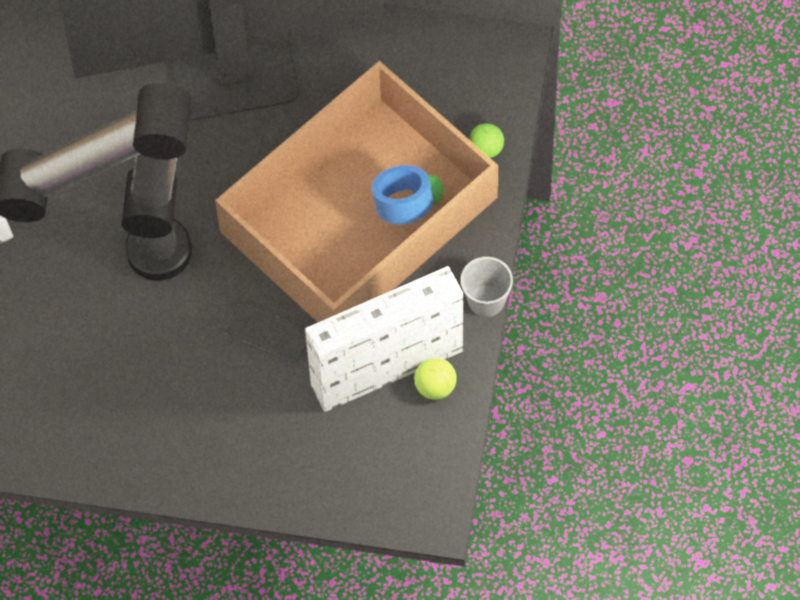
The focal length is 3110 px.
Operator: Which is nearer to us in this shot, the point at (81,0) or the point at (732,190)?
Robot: the point at (81,0)
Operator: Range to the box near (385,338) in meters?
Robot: 5.24 metres
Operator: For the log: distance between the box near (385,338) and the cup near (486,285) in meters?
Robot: 0.32 metres
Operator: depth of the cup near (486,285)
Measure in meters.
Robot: 5.48 metres
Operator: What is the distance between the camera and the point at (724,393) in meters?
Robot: 6.14 metres
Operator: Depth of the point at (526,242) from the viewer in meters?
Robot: 6.30 metres
